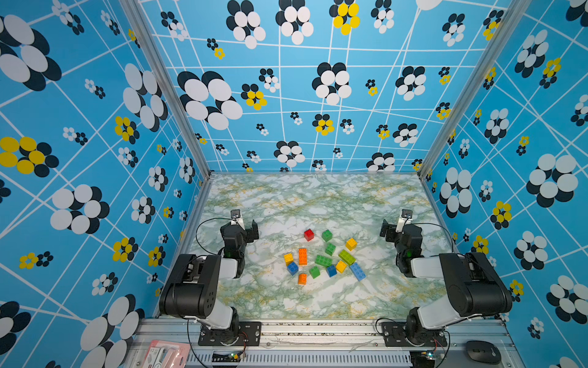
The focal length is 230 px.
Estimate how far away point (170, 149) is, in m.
0.94
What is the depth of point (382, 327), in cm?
76.0
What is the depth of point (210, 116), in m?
1.01
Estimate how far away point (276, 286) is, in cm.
85.6
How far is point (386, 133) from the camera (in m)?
1.08
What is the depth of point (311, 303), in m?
0.82
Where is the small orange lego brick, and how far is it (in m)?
(302, 279), 0.847 m
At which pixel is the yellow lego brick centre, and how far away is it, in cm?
(341, 266), 88.1 cm
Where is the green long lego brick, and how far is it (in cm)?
(321, 260), 90.1 cm
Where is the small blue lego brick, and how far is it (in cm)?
(331, 271), 87.8 cm
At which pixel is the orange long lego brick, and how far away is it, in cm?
(302, 252), 92.3 cm
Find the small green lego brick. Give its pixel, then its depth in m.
(314, 271), 0.872 m
